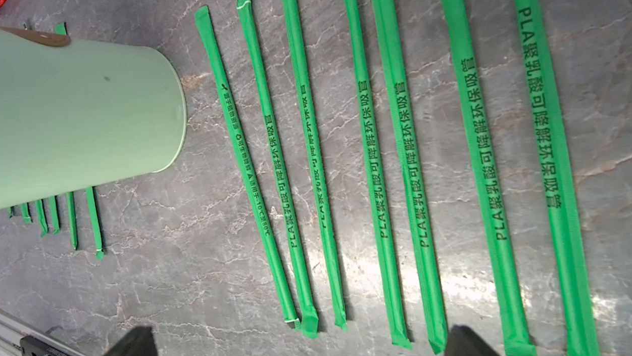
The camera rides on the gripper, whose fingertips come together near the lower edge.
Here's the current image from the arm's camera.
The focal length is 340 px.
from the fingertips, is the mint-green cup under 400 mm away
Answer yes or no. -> yes
